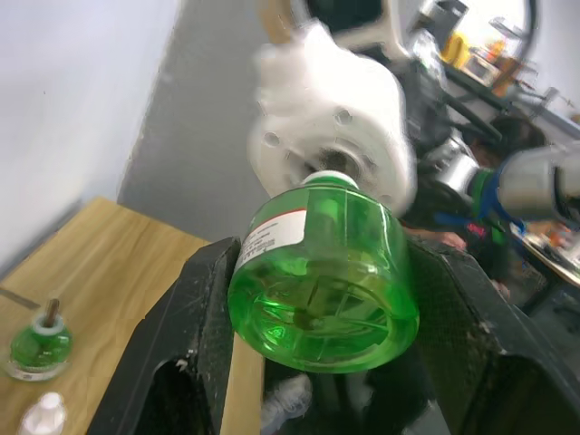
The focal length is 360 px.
Q1. Is it accurate to tell a viewer of this photo that the white cap near (45,419) sits on the left side of the green bottle near (321,301)?
A1. yes

Q2. If the white cap near (45,419) were nudged slightly to the right in the image, would the gap between it and the green bottle near (321,301) in the photo shrink?
A2. yes

Q3. If pixel size alone were used to judge real size, would that method underestimate or overestimate the white cap near (45,419) relative to the green bottle near (321,301)?
A3. underestimate

Q4. In a depth image where larger numbers mean farther from the camera, which would have the larger value, the green bottle near (321,301) or the white cap near (45,419)?
A4. the white cap

